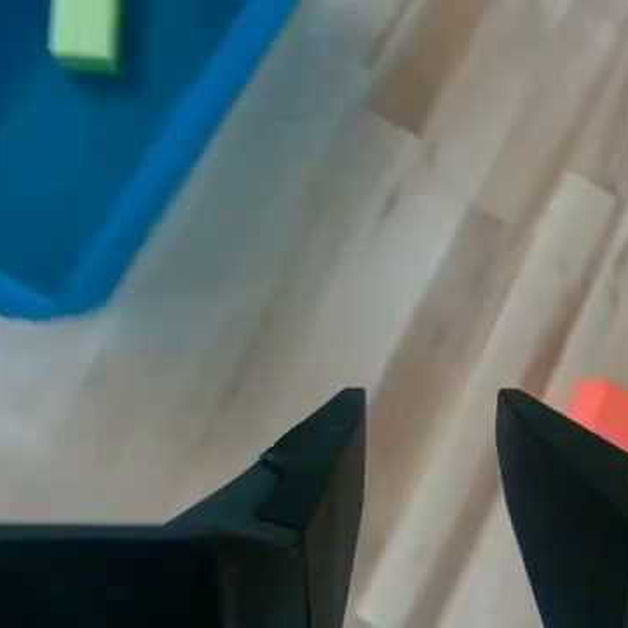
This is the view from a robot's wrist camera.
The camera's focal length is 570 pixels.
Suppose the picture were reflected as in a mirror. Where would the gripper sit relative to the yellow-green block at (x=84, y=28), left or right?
left
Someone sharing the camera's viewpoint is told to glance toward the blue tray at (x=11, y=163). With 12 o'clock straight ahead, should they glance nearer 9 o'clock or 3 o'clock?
9 o'clock
